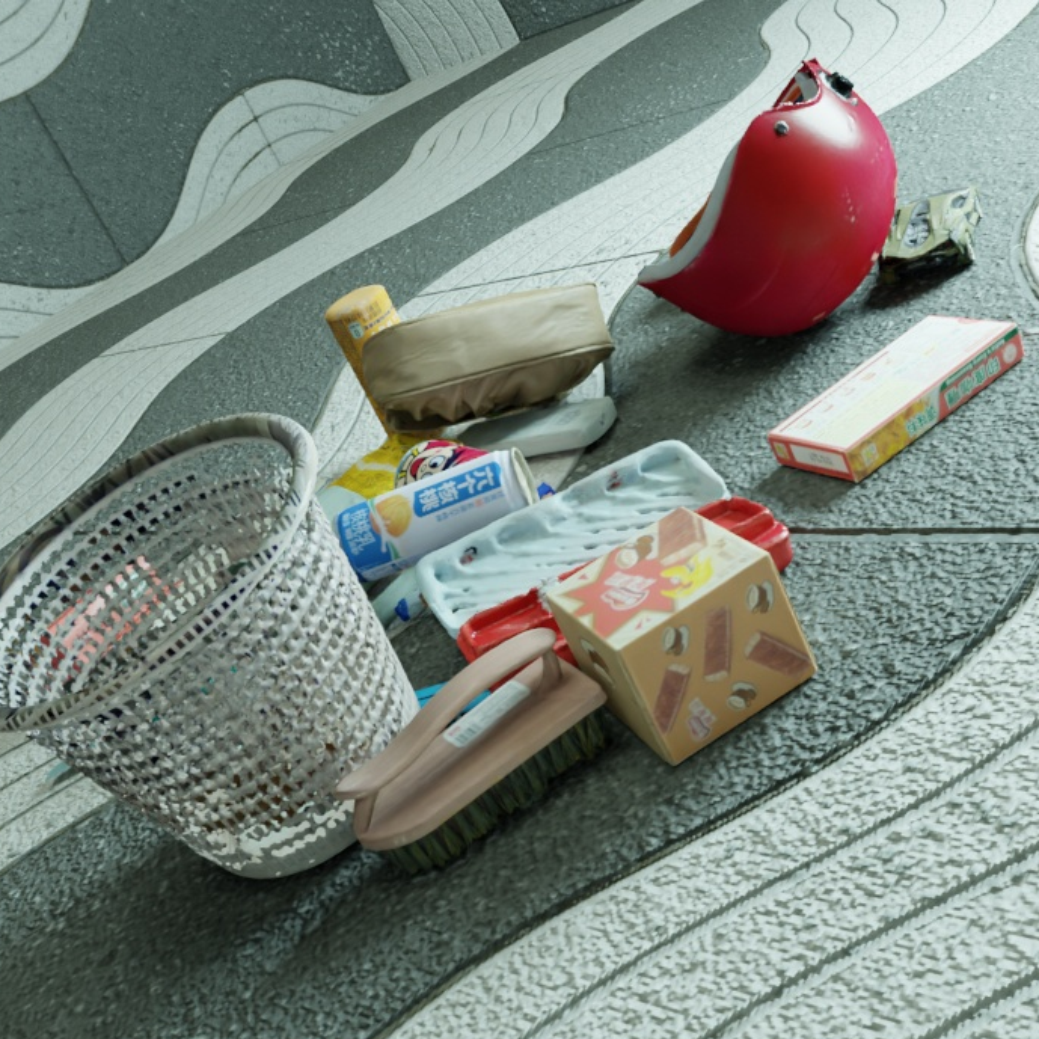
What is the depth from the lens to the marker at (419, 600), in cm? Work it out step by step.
Edges: (388, 624), (547, 484)
True size across the view: about 15.1 cm
Apparent size = sqrt((547 - 388)^2 + (624 - 484)^2) = 212 px
Focal length: about 1380 px
Distance = focal length * true size / apparent size = 1380 * 15.1 / 212 = 98.3 cm
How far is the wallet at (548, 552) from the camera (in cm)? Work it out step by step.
Edges: (422, 595), (634, 490)
True size across the view: about 15.9 cm
Apparent size = sqrt((634 - 422)^2 + (595 - 490)^2) = 237 px
Distance = focal length * true size / apparent size = 1380 * 15.9 / 237 = 92.6 cm
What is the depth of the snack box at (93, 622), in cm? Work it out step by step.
Edges: (34, 676), (157, 573)
True size across the view: about 13.0 cm
Apparent size = sqrt((157 - 34)^2 + (676 - 573)^2) = 160 px
Distance = focal length * true size / apparent size = 1380 * 13.0 / 160 = 112.1 cm
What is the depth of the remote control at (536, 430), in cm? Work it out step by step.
Edges: (454, 438), (616, 409)
True size across the view: about 13.4 cm
Apparent size = sqrt((616 - 454)^2 + (438 - 409)^2) = 165 px
Distance = focal length * true size / apparent size = 1380 * 13.4 / 165 = 112.1 cm
